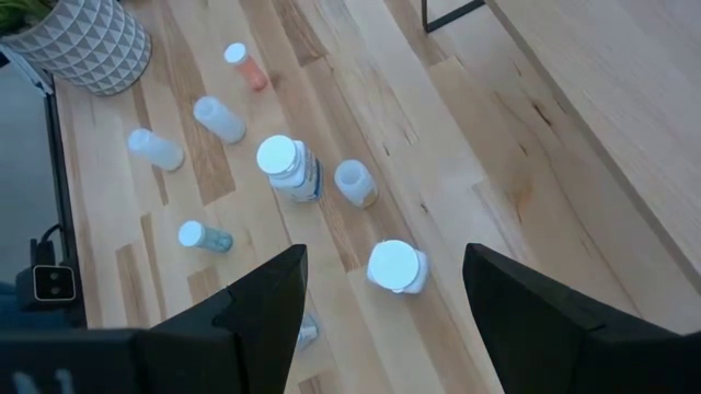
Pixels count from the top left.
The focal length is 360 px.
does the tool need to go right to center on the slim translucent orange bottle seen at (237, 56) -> no
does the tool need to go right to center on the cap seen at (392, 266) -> yes
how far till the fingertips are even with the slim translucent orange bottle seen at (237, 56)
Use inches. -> 13.5
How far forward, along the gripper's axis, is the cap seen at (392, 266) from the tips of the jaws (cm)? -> 15.0
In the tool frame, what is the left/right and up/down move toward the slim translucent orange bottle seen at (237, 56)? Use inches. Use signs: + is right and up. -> (-5.9, 2.7)
